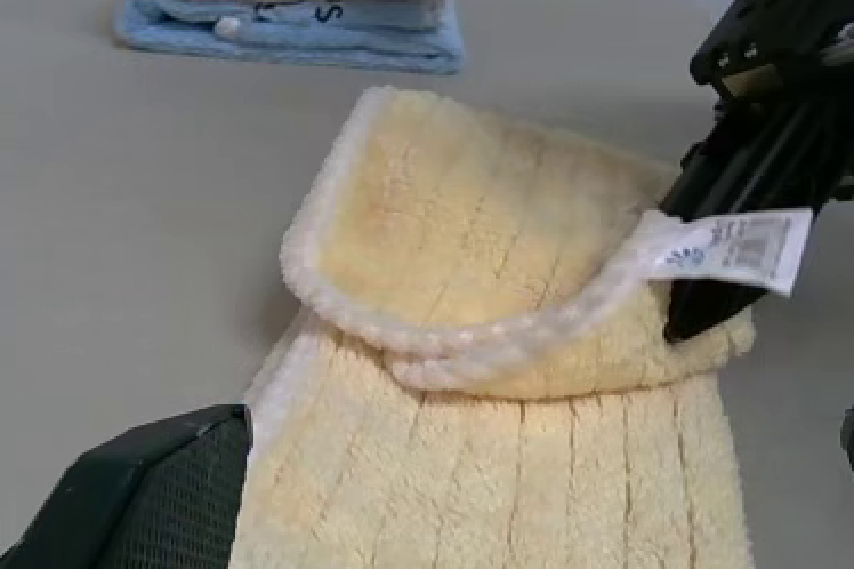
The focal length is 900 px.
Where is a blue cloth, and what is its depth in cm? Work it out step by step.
Location: (412, 37)
Edges: (118, 15), (459, 37)
Size in the image = √((459 − 118)² + (37 − 15)²) = 342 px
True size ≈ 15.6 cm
Depth = focal length × true size / size in the image = 900 × 15.6 / 342 = 41.1 cm
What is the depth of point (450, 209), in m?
0.273
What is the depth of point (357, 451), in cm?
19.5
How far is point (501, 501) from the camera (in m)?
0.191
